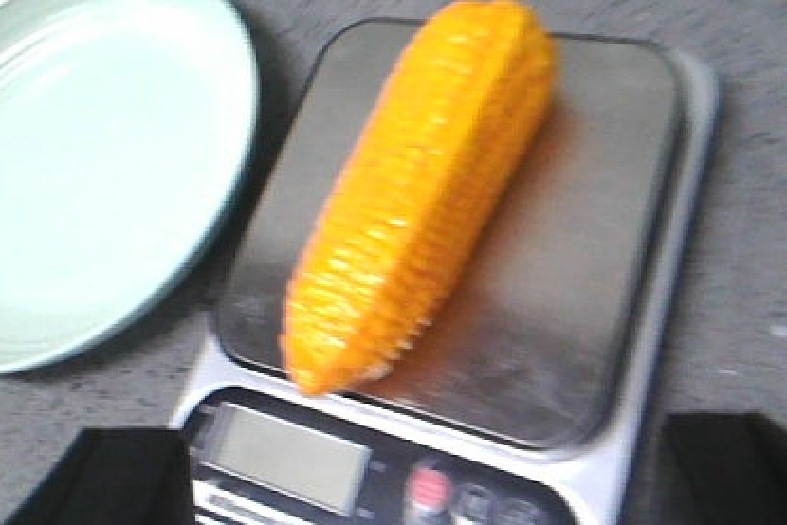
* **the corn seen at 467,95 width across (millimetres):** 46
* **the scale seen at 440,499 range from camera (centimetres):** 28.7
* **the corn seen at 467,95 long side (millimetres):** 134
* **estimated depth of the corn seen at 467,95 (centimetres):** 27.6
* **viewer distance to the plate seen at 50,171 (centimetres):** 41.8
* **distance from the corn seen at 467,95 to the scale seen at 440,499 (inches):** 4.8
